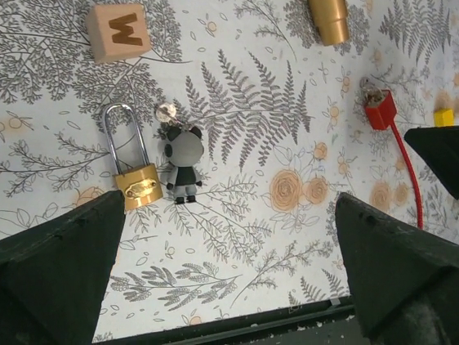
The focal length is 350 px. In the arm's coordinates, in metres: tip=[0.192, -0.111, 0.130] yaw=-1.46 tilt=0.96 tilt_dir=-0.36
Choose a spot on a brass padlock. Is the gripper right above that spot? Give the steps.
Brass padlock: pixel (137, 181)
Where the gripper would land: (141, 171)
Error right in the picture ≈ -0.003 m
Error up in the picture ≈ -0.007 m
Picture right, in the arm's axes = (cos(yaw), sin(yaw)) = (cos(-1.46), sin(-1.46)) = (0.111, -0.994)
Picture up, in the arm's axes = (-sin(yaw), cos(yaw)) = (0.994, 0.111)
Move = error right × picture right + error up × picture up = -0.003 × (0.111, -0.994) + (-0.007) × (0.994, 0.111) = (-0.007, 0.002) m
New position = tip + move = (0.192, -0.111) + (-0.007, 0.002) = (0.185, -0.109) m
Length of the move = √((-0.007)² + 0.002²) = 0.007 m
Lined up (within 0.02 m)? 0.007 < 0.02, so yes
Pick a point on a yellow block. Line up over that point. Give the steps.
Yellow block: pixel (445, 114)
Where the gripper would land: (141, 171)
Error right in the picture ≈ 0.402 m
Error up in the picture ≈ 0.053 m
Picture right, in the arm's axes = (cos(yaw), sin(yaw)) = (cos(-1.46), sin(-1.46)) = (0.111, -0.994)
Picture up, in the arm's axes = (-sin(yaw), cos(yaw)) = (0.994, 0.111)
Move = error right × picture right + error up × picture up = 0.402 × (0.111, -0.994) + 0.053 × (0.994, 0.111) = (0.097, -0.394) m
New position = tip + move = (0.192, -0.111) + (0.097, -0.394) = (0.289, -0.505) m
Length of the move = √(0.097² + (-0.394)²) = 0.406 m
Lined up before moving (within 0.02 m)? 0.406 ≥ 0.02, so no
